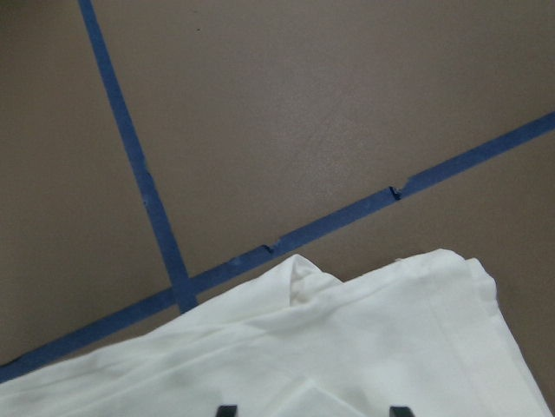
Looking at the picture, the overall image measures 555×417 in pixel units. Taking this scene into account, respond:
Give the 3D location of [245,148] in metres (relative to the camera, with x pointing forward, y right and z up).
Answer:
(0.247, -0.020, 0.036)

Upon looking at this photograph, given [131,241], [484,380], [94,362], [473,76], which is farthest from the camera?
[473,76]

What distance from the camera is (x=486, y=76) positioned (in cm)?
25.1

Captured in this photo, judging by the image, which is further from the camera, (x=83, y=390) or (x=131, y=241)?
(x=131, y=241)

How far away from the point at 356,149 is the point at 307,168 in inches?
1.25

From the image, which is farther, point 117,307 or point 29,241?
point 29,241

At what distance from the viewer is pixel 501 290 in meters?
0.193

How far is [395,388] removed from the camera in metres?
0.175

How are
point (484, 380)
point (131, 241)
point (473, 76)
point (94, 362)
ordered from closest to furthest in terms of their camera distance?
point (484, 380) < point (94, 362) < point (131, 241) < point (473, 76)

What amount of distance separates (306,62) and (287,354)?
0.619ft

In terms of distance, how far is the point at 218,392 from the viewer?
181mm

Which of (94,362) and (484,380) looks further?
(94,362)

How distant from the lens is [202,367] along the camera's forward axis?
186mm

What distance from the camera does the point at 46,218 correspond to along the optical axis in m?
0.240

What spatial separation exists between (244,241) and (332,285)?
5.4 cm

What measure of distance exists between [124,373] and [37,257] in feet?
0.299

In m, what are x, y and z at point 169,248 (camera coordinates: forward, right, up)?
(0.223, -0.061, -0.023)

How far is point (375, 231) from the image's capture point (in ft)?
0.702

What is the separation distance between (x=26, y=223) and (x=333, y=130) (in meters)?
0.194

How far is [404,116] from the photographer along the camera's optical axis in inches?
9.64

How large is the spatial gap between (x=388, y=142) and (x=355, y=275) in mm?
84

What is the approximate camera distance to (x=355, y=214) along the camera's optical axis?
22.0cm

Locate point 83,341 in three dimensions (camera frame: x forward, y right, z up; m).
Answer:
(0.205, -0.100, -0.069)
